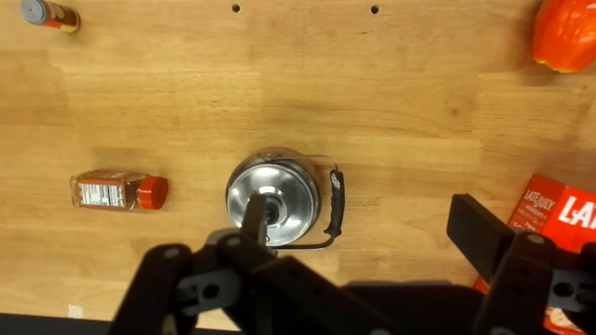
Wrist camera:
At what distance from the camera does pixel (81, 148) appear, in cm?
45.7 cm
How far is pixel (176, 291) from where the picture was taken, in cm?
9.3 cm
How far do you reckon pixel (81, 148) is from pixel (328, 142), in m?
0.329 m
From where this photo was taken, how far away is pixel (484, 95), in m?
0.390 m
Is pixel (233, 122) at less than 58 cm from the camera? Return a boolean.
true
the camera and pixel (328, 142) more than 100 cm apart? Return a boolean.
false
